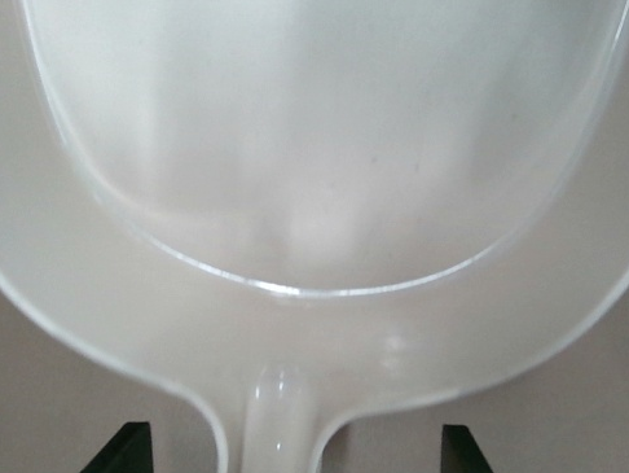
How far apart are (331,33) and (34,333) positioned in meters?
0.172

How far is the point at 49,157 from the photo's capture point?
17.7 cm

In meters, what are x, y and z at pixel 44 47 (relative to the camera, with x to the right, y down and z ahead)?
(-0.094, -0.066, 0.180)

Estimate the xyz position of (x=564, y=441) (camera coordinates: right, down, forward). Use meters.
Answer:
(0.106, 0.087, 0.204)

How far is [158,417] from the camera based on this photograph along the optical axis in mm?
217

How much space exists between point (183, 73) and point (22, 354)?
0.139 metres

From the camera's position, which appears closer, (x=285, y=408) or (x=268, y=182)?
(x=285, y=408)

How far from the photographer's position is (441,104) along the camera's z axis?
18.0 cm

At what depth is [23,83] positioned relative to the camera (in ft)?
0.573

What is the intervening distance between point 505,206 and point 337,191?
0.063 meters

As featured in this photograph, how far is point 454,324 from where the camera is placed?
174 millimetres

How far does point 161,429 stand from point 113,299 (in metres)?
0.082

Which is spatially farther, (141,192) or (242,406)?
(141,192)

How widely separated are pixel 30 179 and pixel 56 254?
27 millimetres

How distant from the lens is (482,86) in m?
0.178

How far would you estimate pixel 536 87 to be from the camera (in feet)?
0.579

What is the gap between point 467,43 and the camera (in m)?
0.175

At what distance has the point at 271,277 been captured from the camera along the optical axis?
0.196 metres

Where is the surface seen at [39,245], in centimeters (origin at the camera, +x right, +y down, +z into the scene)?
(-8.7, 0.3, 16.0)

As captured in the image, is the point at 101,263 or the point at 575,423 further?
the point at 575,423

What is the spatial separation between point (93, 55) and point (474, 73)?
13.4cm
